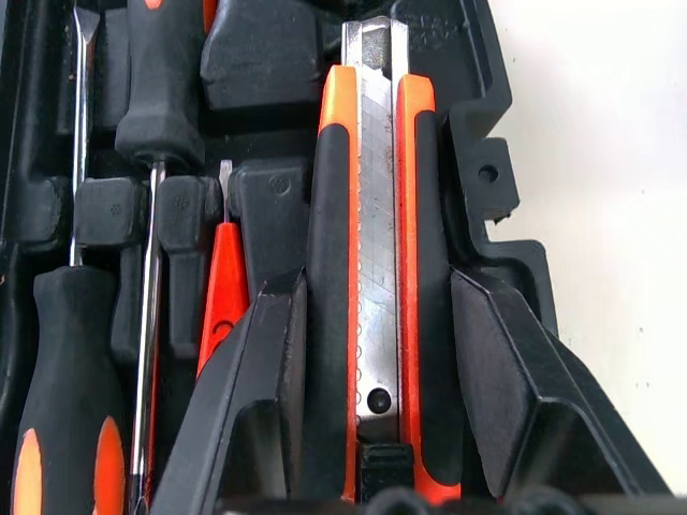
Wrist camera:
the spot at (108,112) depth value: 13.1 cm
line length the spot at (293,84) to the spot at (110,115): 5.9 cm
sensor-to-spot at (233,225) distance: 11.4 cm
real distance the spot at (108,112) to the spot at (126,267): 5.2 cm
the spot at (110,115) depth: 13.0 cm
